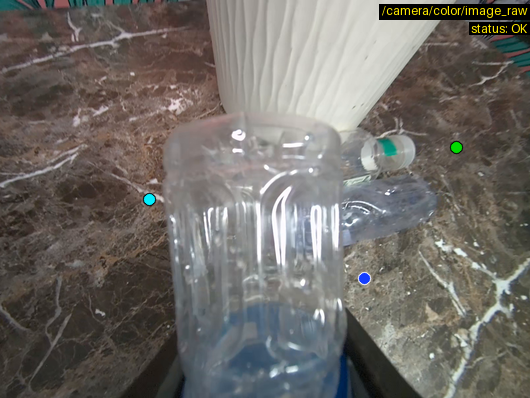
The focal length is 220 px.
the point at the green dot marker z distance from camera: 341 millimetres
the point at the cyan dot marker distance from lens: 246 millimetres
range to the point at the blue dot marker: 241 millimetres
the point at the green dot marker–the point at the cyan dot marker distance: 441 millimetres
